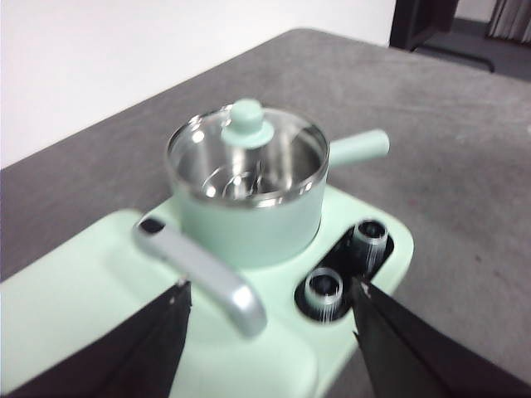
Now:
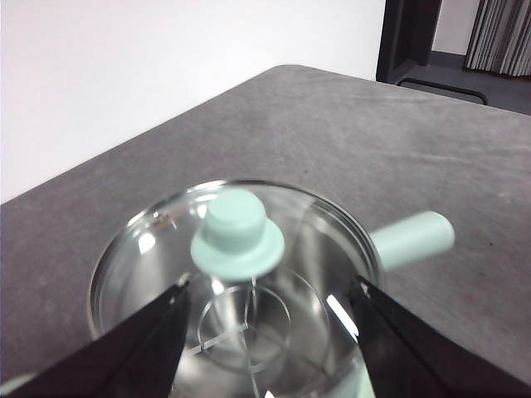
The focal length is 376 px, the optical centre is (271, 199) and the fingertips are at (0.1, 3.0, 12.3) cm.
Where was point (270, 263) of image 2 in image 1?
[264, 140]
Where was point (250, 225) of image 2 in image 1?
[254, 117]
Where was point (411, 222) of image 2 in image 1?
[361, 137]
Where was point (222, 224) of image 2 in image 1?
[238, 115]
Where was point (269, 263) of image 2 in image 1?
[264, 140]
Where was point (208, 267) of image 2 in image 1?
[230, 141]
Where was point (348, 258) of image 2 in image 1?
[313, 150]
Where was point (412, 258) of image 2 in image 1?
[360, 159]
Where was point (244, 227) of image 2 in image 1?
[251, 117]
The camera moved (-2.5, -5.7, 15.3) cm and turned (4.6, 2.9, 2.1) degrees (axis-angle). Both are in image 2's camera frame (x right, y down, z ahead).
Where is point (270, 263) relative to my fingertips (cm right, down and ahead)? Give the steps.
Same point in image 1: (264, 140)
Lens distortion: small
With the camera's turn undone = (264, 140) rotated by (-4.6, -2.9, -2.1) degrees = (243, 171)
Shift in y = 171 − 263 = -92 px
Pixels from centre = 171 − 199 = -28 px
Depth = (focal length × move down − pixels from centre × move ahead) ÷ shift = (376 × (-5.7) − (-28) × 15.3) ÷ (-92) = (-2143.2 − (-428.4)) ÷ (-92) = -1714.8 ÷ (-92) = 18.6 cm
Right of the camera = (x − centre x) × depth ÷ focal length = (270 − 271) × 18.6 ÷ 376 = 0.0 cm
Down from the camera = (y − centre y) × depth ÷ focal length = (263 − 199) × 18.6 ÷ 376 = 3.2 cm
Offset = (right, down, depth) − fingertips = (0.0, 3.2, 18.6) − (0.1, 3.0, 12.3) = (-0.1, 0.2, 6.3) cm
Would closing now pinch that exact spot? no
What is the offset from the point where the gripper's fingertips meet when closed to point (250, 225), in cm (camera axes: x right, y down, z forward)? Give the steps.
Same point in image 1: (254, 117)
Lens distortion: small
With the camera's turn undone = (254, 117) rotated by (-4.6, -2.9, -2.1) degrees = (233, 149)
Shift in y = 149 − 225 = -76 px
Pixels from centre = 149 − 199 = -50 px
Depth = (focal length × move down − pixels from centre × move ahead) ÷ shift = (376 × (-5.7) − (-50) × 15.3) ÷ (-76) = (-2143.2 − (-765)) ÷ (-76) = -1378.2 ÷ (-76) = 18.1 cm
Right of the camera = (x − centre x) × depth ÷ focal length = (250 − 271) × 18.1 ÷ 376 = -1.0 cm
Down from the camera = (y − centre y) × depth ÷ focal length = (225 − 199) × 18.1 ÷ 376 = 1.3 cm
Offset = (right, down, depth) − fingertips = (-1.0, 1.3, 18.1) − (0.1, 3.0, 12.3) = (-1.1, -1.7, 5.8) cm
Would closing now pinch that exact spot? no
